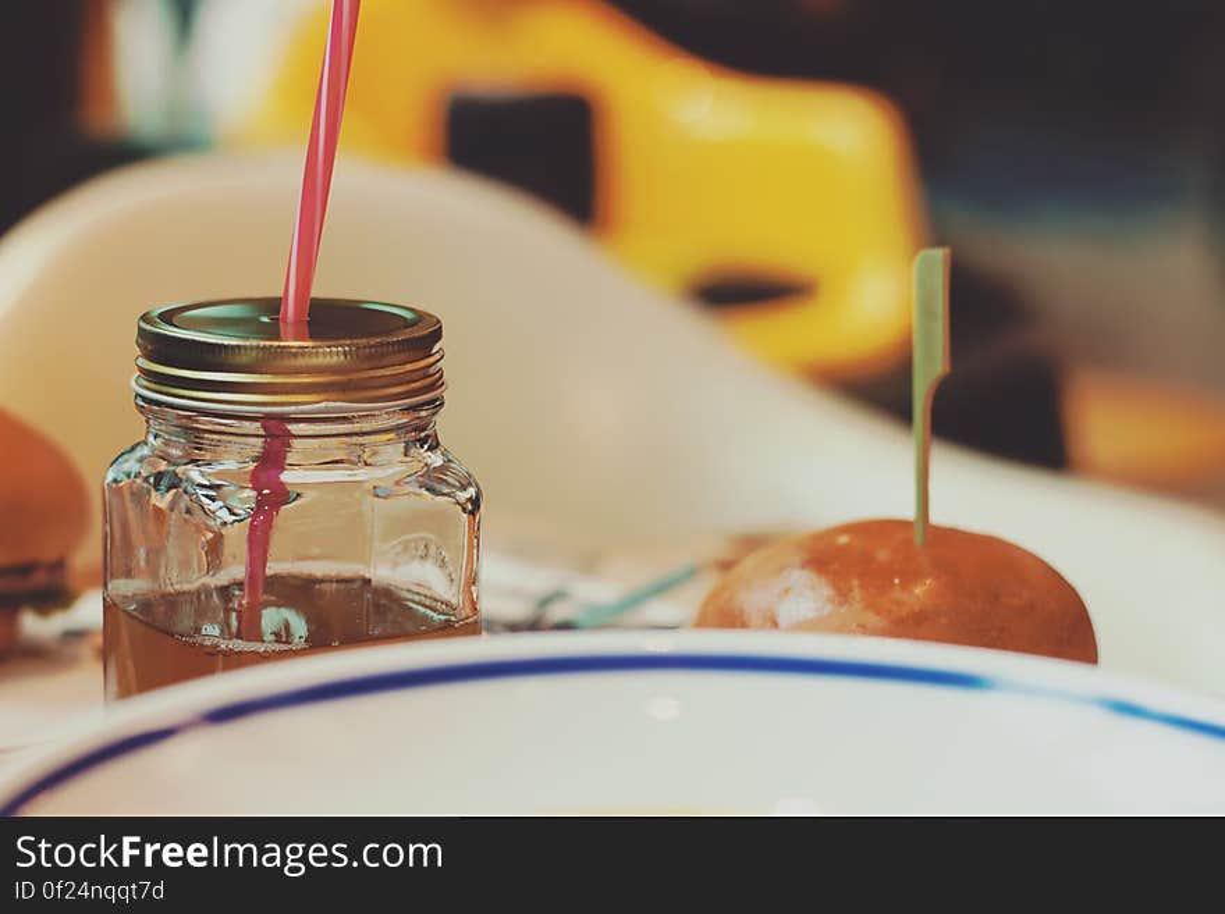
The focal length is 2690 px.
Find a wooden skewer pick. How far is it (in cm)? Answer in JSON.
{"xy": [927, 365], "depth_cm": 58.6}
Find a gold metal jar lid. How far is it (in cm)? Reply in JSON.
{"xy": [286, 356], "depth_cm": 60.4}
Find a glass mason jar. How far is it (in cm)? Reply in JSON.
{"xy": [283, 491], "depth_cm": 64.0}
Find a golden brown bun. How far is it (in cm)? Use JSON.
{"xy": [906, 590], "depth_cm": 59.1}
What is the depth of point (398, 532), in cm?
65.2
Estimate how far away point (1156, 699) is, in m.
0.460
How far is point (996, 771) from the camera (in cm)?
46.2
